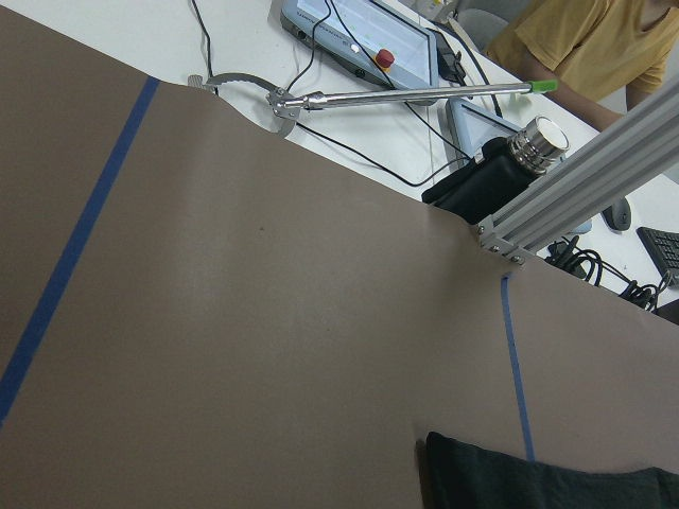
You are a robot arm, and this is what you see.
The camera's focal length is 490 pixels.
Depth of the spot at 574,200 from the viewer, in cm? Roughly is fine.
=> 48 cm
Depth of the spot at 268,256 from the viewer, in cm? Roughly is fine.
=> 40 cm
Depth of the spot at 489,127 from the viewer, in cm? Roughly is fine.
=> 89 cm
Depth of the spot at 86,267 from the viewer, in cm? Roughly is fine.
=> 32 cm
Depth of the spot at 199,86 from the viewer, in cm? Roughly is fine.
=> 59 cm
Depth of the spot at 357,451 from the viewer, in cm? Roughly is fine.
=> 35 cm
